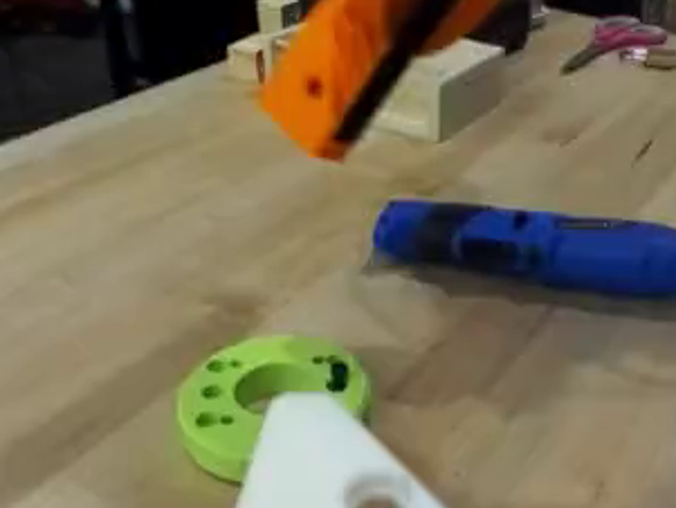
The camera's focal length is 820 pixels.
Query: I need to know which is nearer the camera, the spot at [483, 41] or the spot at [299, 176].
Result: That would be the spot at [299, 176].
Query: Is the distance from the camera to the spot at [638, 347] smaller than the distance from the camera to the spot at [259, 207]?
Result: Yes
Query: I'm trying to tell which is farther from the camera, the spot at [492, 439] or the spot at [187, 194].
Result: The spot at [187, 194] sits farther back.
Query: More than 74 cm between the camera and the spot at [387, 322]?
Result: No
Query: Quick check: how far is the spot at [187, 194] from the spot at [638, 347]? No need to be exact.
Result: approx 33 cm
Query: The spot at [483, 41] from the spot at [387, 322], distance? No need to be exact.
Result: About 42 cm.
